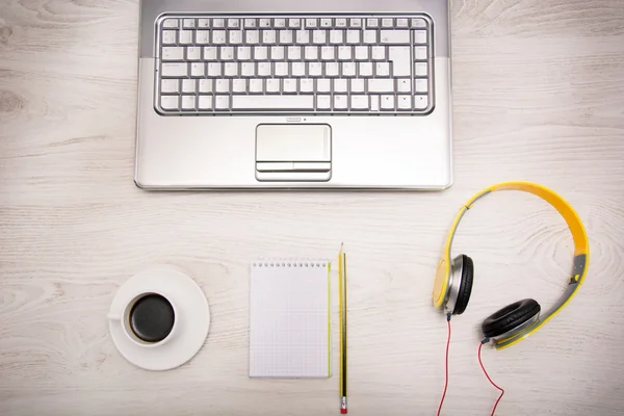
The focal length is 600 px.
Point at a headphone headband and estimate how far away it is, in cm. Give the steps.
Position in the image: (576, 265)
Endpoints: (435, 284), (585, 232)
Size in the image = √((585 - 435)² + (284 - 232)²) = 159 px
Actual size ≈ 17.8 cm
Distance = focal length × actual size / size in the image = 600 × 17.8 / 159 = 67.2 cm
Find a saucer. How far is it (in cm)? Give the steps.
Position in the image: (184, 319)
Endpoints: (148, 369), (178, 271)
Size in the image = √((178 - 148)² + (369 - 271)²) = 102 px
Actual size ≈ 11.5 cm
Distance = focal length × actual size / size in the image = 600 × 11.5 / 102 = 67.6 cm
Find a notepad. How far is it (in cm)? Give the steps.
Position in the image: (289, 318)
Endpoints: (289, 378), (291, 259)
Size in the image = √((291 - 289)² + (378 - 259)²) = 119 px
Actual size ≈ 13.6 cm
Distance = focal length × actual size / size in the image = 600 × 13.6 / 119 = 68.6 cm
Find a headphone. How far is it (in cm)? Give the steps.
Position in the image: (518, 311)
Endpoints: (447, 317), (578, 217)
Size in the image = √((578 - 447)² + (317 - 217)²) = 165 px
Actual size ≈ 17.8 cm
Distance = focal length × actual size / size in the image = 600 × 17.8 / 165 = 64.7 cm
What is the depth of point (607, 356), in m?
0.689
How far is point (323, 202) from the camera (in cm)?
70.4
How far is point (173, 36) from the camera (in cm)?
70.4
